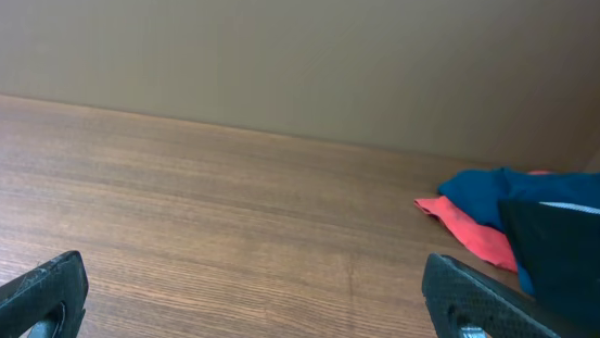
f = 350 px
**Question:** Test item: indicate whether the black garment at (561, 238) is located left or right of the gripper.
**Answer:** right

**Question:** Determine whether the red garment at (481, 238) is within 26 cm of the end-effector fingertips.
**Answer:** no

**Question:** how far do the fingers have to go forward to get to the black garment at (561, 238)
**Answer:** about 22 cm

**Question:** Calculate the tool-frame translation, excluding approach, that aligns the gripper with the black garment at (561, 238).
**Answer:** right by 31 cm; down by 17 cm

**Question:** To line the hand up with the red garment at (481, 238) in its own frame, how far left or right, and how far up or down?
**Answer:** right by 26 cm; down by 21 cm

